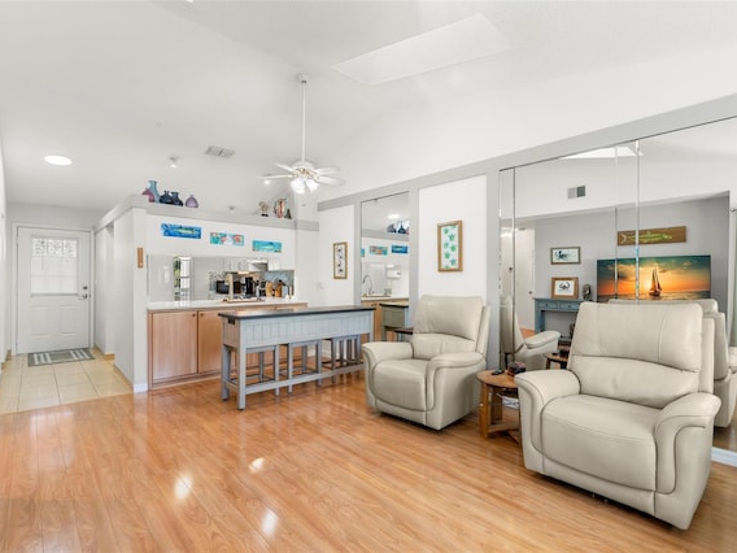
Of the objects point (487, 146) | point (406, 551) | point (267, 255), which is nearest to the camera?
point (406, 551)

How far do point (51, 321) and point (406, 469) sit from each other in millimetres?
6971

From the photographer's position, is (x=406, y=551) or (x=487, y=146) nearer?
(x=406, y=551)

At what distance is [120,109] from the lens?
4.39 metres

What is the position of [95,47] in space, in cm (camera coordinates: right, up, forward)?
(-229, 192, 344)

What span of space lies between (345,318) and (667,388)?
3.22 metres

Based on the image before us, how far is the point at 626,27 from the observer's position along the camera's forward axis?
272 centimetres

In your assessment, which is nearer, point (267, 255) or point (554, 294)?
point (554, 294)

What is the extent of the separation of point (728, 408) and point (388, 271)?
3514 millimetres

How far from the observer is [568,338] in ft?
11.6

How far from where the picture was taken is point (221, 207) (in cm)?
692

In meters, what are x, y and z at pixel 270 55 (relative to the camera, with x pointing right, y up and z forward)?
(-0.90, 2.05, 3.73)

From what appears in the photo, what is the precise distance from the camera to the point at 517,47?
3.20 meters

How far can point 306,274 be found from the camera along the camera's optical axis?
623 cm

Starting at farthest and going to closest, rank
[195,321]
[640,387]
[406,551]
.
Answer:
[195,321] > [640,387] > [406,551]

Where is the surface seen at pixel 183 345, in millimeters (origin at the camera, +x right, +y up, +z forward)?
(-2149, -810, 4743)

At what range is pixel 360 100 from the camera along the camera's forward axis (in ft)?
15.4

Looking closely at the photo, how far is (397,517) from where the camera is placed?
6.82ft

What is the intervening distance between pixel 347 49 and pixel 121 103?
2498 mm

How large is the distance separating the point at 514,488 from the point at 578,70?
3.26 meters

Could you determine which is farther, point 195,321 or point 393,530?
point 195,321

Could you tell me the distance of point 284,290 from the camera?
6242 millimetres

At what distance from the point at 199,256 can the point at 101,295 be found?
256 centimetres
